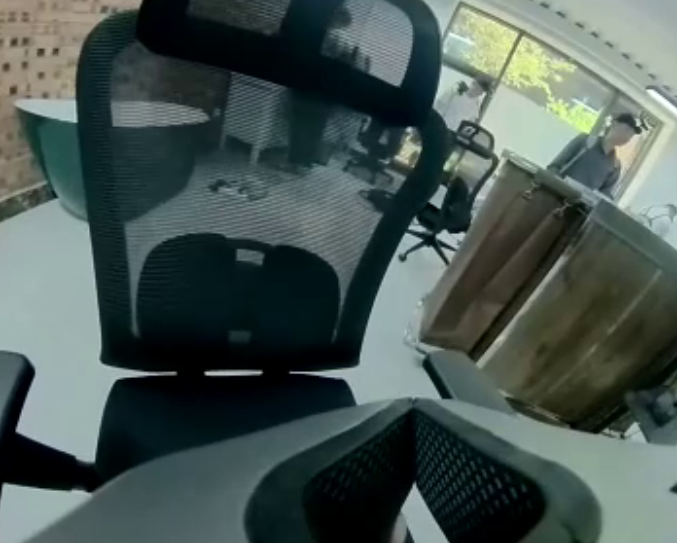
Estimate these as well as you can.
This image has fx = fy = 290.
Input: Less than 4 cm between the lens and pixel (473, 514)?
Output: No
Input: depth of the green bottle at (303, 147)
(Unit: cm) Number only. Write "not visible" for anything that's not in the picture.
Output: not visible
Input: Can you tell how far pixel (176, 217) is from the camera (cm)? Number only.
Output: 35.9
